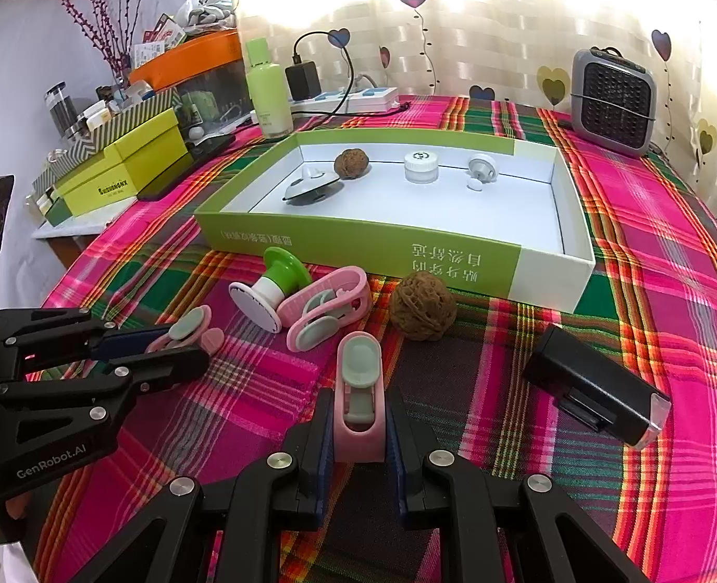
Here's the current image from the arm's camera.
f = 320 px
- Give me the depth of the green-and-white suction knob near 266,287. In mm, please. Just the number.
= 153
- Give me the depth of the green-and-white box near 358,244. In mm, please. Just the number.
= 164
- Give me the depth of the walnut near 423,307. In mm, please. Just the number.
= 128
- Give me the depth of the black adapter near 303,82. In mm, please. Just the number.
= 440
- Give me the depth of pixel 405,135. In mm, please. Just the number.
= 249
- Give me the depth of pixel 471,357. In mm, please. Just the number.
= 133
